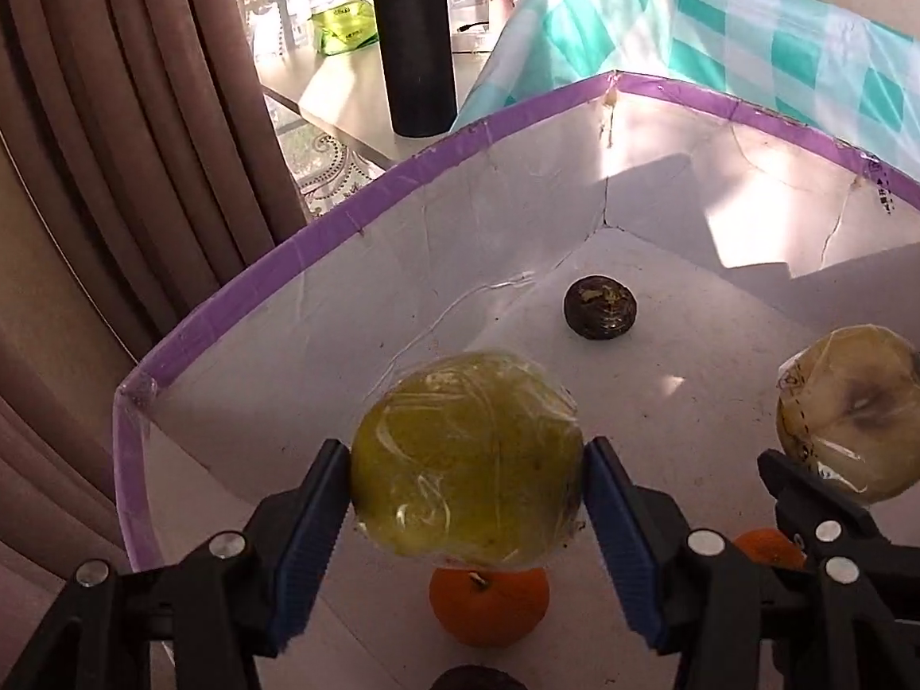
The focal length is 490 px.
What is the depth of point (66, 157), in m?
0.44
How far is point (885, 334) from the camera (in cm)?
12.4
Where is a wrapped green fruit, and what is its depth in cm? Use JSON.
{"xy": [467, 465], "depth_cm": 10.0}
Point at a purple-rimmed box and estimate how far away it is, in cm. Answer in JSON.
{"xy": [216, 314], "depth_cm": 15.5}
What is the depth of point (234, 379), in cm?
17.2
